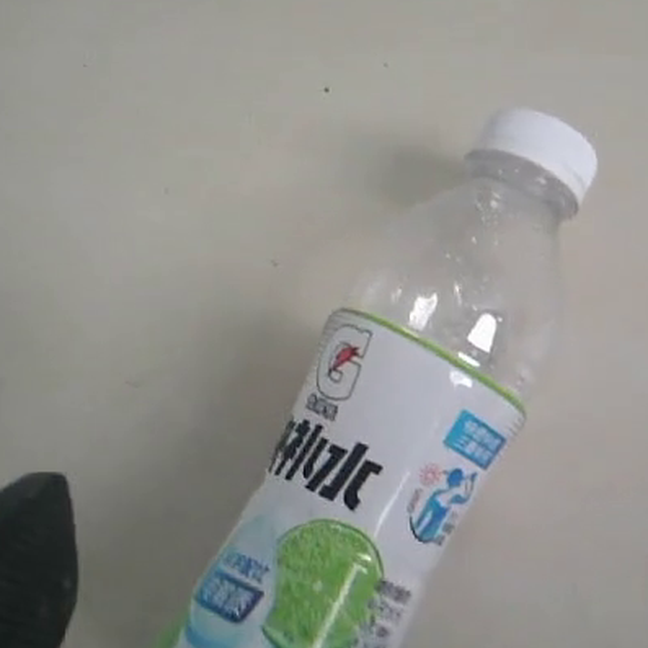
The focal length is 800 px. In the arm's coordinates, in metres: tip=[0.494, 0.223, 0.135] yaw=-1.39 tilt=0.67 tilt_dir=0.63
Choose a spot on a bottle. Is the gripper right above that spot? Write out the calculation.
Bottle: at (408, 407)
Where the gripper would land: (515, 518)
Gap right in the image ≈ -0.021 m
Gap up in the image ≈ 0.030 m
Image right, in the arm's axes = (cos(yaw), sin(yaw)) = (cos(-1.39), sin(-1.39)) = (0.180, -0.984)
Image up, in the arm's axes = (-sin(yaw), cos(yaw)) = (0.984, 0.180)
Move = gap right × image right + gap up × image up = -0.021 × (0.180, -0.984) + 0.030 × (0.984, 0.180) = (0.026, 0.026) m
Target = tip + move = (0.494, 0.223) + (0.026, 0.026) = (0.520, 0.249) m
Length of the move = √(0.026² + 0.026²) = 0.037 m
Lined up (within 0.02 m)? 0.037 ≥ 0.02, so no
